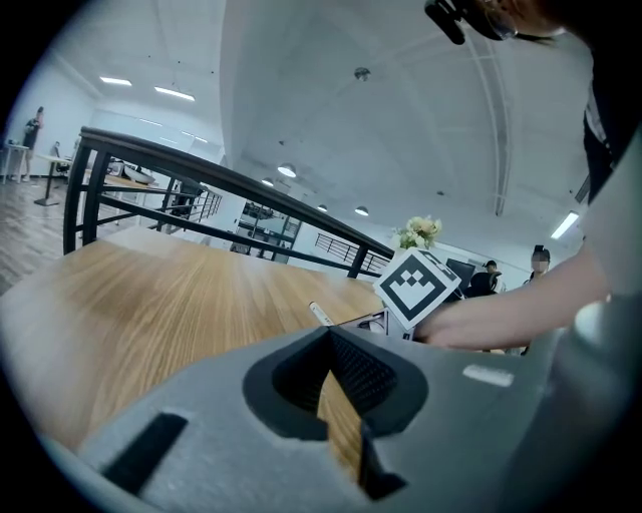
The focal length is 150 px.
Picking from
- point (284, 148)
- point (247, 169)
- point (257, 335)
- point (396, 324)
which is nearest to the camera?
point (396, 324)

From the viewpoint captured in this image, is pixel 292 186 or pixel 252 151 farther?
pixel 292 186

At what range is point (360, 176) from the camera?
4.578m

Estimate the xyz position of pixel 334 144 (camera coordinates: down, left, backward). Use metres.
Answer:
(-2.883, -0.207, -3.501)

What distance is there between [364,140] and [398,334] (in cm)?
410.0

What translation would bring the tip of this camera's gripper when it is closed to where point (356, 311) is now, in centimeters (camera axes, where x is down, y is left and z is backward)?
(10.7, -7.5, -28.9)

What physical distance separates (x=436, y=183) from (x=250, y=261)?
478.0 cm

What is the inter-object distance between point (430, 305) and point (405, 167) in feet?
14.634

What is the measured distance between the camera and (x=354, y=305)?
0.441 m

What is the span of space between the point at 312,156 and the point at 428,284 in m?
5.128

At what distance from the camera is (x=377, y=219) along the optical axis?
5.895m

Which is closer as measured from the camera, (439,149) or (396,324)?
(396,324)

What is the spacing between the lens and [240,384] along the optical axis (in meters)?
0.044

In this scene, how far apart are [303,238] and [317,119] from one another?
512.0 cm

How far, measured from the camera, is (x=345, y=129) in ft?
9.460

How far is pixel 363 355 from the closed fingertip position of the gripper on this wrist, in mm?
39

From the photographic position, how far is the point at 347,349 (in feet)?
0.276

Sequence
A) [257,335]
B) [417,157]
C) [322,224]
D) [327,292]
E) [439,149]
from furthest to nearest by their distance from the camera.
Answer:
[417,157] → [439,149] → [322,224] → [327,292] → [257,335]

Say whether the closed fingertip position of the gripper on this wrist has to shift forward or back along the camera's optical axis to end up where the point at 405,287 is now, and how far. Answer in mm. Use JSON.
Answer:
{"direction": "forward", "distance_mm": 33}

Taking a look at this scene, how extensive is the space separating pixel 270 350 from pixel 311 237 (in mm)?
7338

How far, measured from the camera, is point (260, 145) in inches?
152.35

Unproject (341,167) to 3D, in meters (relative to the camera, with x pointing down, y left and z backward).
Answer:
(-2.737, -0.473, -4.438)

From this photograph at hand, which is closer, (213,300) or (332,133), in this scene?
(213,300)

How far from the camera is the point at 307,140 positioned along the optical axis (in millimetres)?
3534

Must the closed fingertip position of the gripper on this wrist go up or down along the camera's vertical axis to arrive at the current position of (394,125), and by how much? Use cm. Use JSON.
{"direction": "up", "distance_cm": 260.2}

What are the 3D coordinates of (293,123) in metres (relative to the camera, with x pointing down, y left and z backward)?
(-3.131, 0.800, -2.941)

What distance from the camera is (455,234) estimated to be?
3898mm
